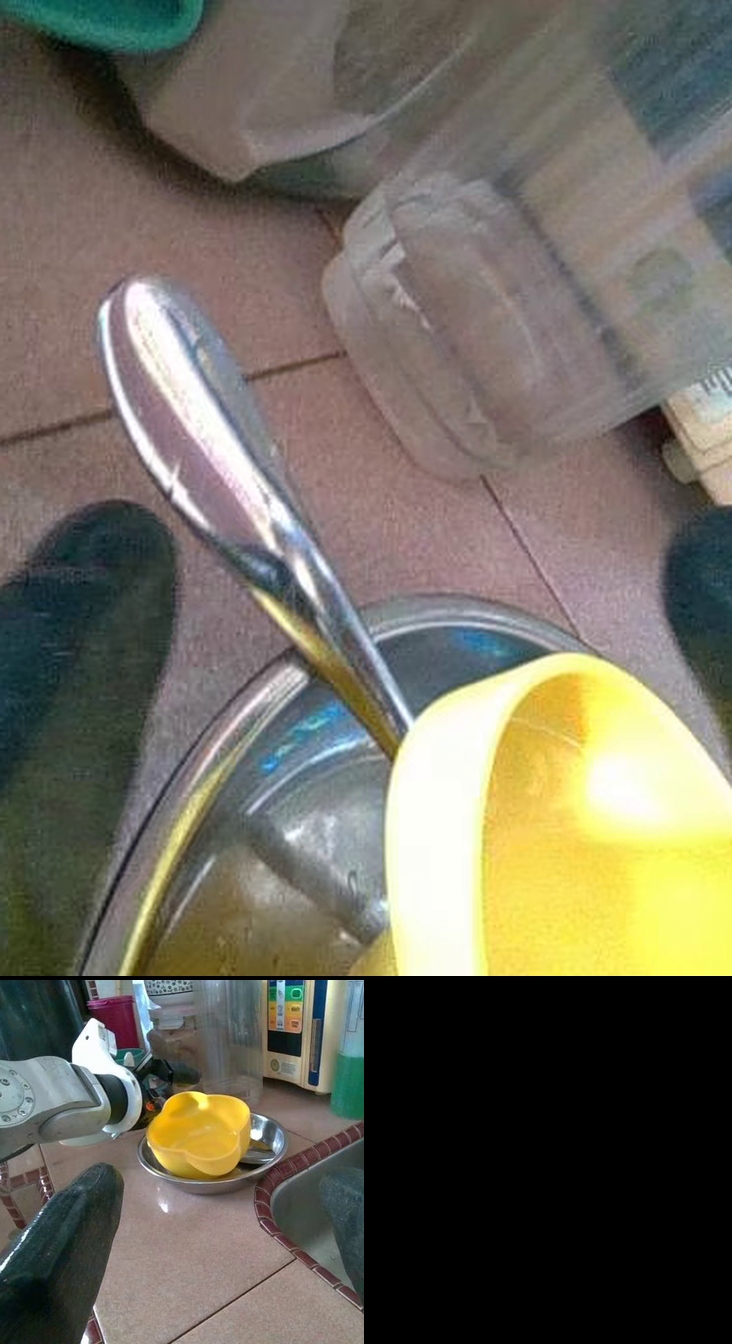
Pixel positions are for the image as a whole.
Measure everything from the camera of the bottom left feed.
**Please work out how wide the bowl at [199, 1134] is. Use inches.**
The bowl at [199, 1134]: about 4.1 in.

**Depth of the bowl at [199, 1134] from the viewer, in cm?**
That's 35.4 cm.

